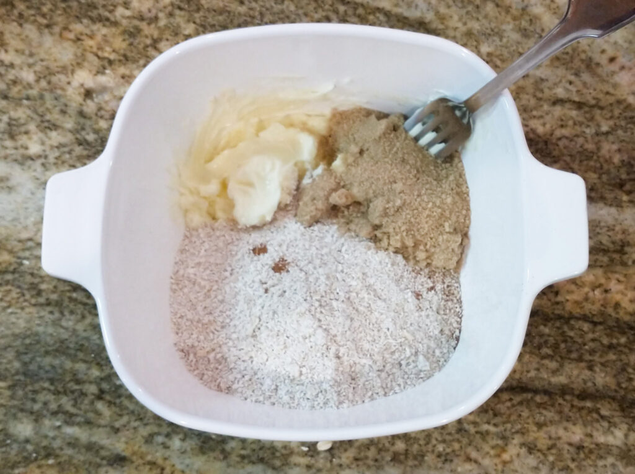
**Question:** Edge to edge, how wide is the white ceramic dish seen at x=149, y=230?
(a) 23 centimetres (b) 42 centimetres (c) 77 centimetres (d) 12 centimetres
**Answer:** a

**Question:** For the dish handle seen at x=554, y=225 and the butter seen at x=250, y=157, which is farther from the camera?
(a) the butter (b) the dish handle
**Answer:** a

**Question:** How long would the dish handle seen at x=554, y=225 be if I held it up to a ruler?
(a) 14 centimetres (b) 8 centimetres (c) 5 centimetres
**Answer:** c

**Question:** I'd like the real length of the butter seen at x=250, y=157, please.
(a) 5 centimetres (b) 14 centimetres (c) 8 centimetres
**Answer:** c

